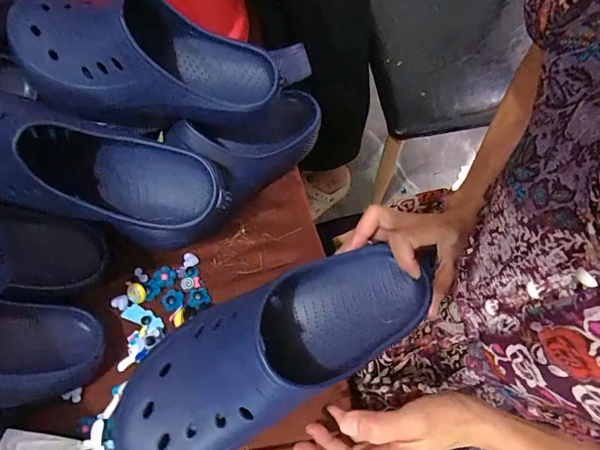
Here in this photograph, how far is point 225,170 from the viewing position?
47.4 cm

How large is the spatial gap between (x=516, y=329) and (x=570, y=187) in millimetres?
112

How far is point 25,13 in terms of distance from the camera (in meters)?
0.422

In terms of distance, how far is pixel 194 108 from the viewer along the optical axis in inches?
17.02

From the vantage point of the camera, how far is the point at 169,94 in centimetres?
41.1

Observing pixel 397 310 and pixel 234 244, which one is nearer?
pixel 397 310

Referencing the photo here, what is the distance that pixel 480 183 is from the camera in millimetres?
419

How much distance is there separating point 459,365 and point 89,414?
1.316 ft

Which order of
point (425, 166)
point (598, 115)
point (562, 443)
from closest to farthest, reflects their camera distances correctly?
point (598, 115) → point (562, 443) → point (425, 166)

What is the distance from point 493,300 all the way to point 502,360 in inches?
1.83

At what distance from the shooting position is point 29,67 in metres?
0.420

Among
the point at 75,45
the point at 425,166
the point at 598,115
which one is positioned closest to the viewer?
the point at 598,115

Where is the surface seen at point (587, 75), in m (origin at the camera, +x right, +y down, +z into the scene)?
(0.160, -0.082, 0.230)

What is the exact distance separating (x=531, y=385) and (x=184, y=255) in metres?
0.377

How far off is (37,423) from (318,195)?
0.898 metres

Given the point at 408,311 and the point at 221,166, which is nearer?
the point at 408,311

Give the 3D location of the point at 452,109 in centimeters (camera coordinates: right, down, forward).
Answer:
(30.1, -22.6, 81.3)

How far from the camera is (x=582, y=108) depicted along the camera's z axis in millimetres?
232

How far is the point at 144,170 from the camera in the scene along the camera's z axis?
0.439m

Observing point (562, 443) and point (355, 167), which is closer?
point (562, 443)

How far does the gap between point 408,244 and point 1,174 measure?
0.421m

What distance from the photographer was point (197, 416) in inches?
12.42

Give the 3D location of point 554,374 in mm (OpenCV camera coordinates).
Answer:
(163, 96, 255)
